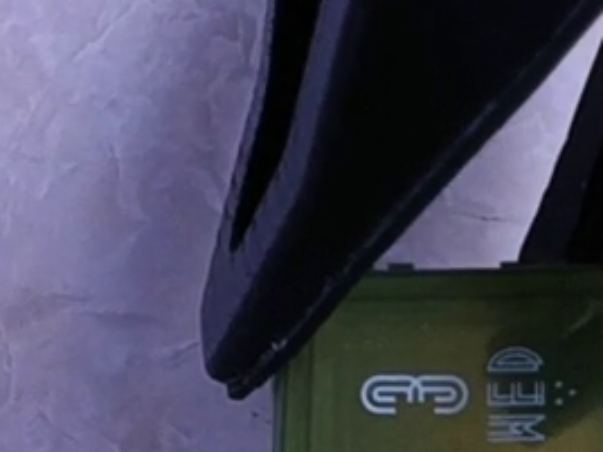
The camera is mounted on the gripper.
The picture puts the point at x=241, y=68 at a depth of 28 centimetres.
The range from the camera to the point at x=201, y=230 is 25 centimetres.
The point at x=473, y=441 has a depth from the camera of 8 centimetres.
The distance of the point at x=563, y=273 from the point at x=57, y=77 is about 25 centimetres.
